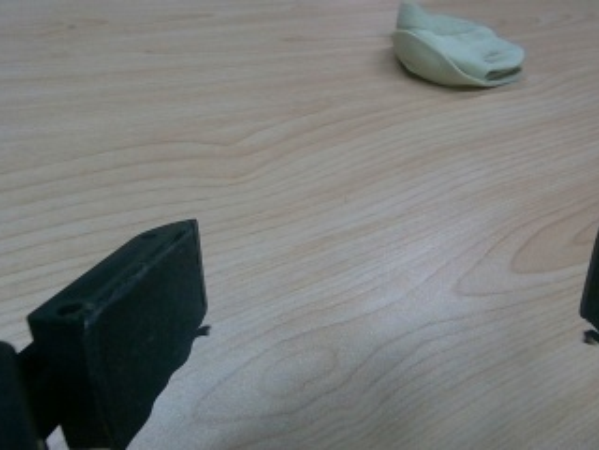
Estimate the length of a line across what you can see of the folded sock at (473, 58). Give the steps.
Physical span ~ 9.2 cm
Endpoints: (393, 33), (518, 73)
Span in the image = sqrt((518 - 393)**2 + (73 - 33)**2) = 131 px
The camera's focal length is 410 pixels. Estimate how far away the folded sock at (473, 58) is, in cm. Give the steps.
Depth = focal length * physical span / span in the image = 410 * 9.2 / 131 = 28.8 cm
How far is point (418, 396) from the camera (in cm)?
12.5
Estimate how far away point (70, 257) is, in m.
0.144
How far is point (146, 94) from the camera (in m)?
0.222
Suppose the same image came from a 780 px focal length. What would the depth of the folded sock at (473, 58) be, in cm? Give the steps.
Depth = focal length * physical span / span in the image = 780 * 9.2 / 131 = 54.8 cm
